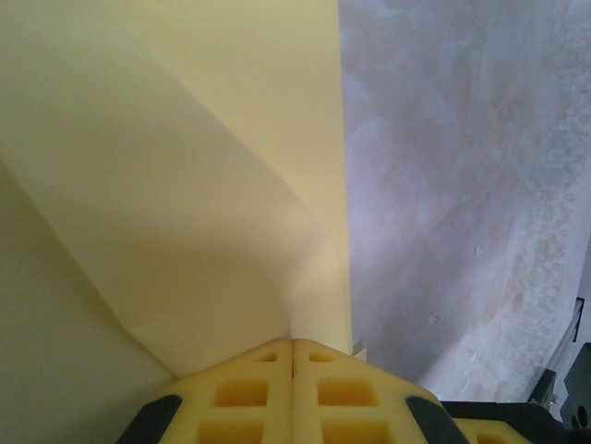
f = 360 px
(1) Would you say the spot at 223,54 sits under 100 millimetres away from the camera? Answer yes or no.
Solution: Yes
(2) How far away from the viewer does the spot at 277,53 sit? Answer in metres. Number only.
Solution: 0.076
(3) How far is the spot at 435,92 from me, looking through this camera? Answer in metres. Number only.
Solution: 0.126
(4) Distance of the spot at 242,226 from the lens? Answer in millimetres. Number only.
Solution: 78
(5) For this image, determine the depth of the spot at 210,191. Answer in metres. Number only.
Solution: 0.071
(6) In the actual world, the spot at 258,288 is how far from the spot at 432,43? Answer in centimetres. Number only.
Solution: 9.8
